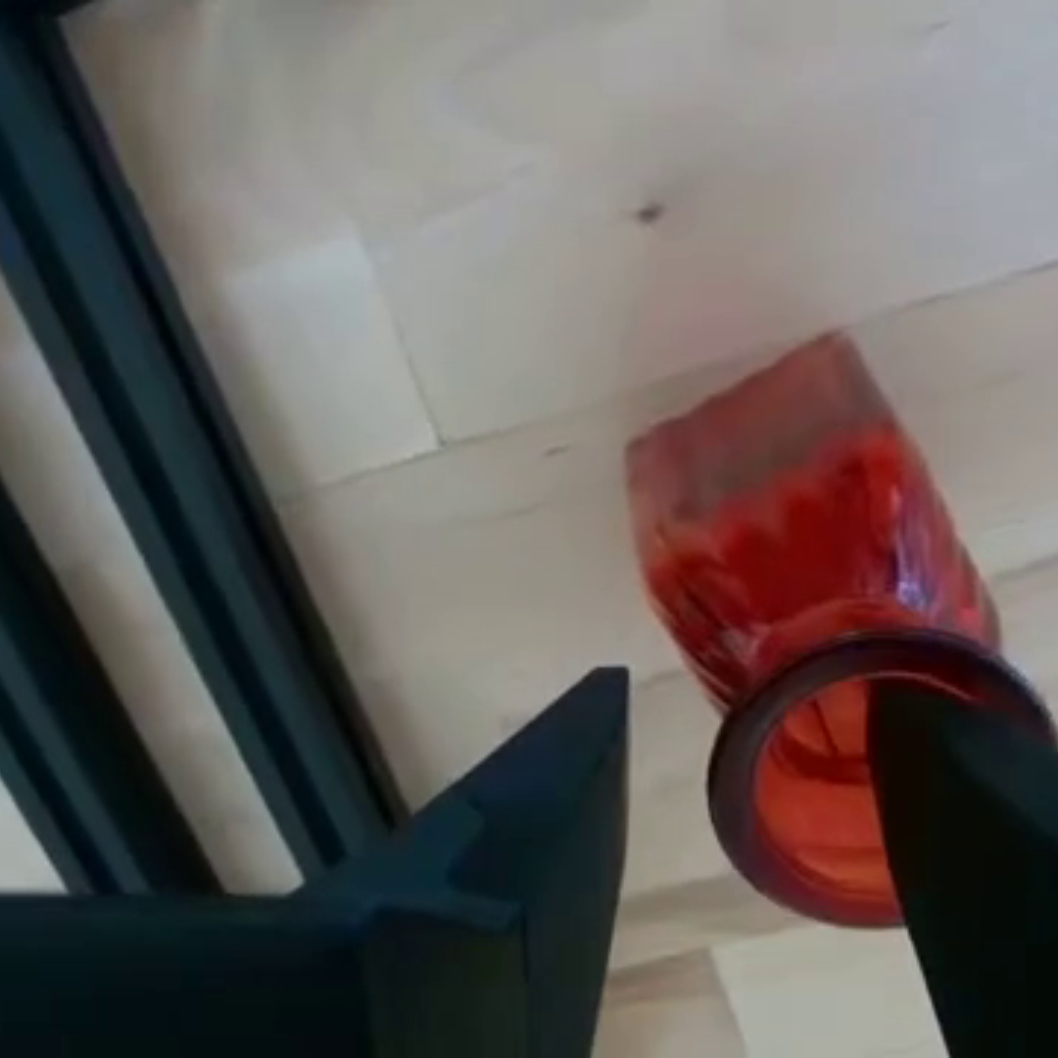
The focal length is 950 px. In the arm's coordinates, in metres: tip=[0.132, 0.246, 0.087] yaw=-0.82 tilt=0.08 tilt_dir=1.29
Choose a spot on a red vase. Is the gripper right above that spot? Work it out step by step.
Red vase: pixel (815, 586)
Going straight down, the gripper lands at: (746, 703)
Error right in the image ≈ 0.010 m
Error up in the image ≈ 0.009 m
Image right, in the arm's axes = (cos(yaw), sin(yaw)) = (cos(-0.82), sin(-0.82)) = (0.682, -0.731)
Image up, in the arm's axes = (-sin(yaw), cos(yaw)) = (0.731, 0.682)
Move = error right · image right + error up · image up = 0.010 · (0.682, -0.731) + 0.009 · (0.731, 0.682) = (0.013, -0.001) m
Goal = tip + move = (0.132, 0.246) + (0.013, -0.001) = (0.145, 0.245) m
Length of the move = √(0.013² + (-0.001)²) = 0.013 m
Lined up (within 0.02 m)? 0.013 < 0.02, so yes
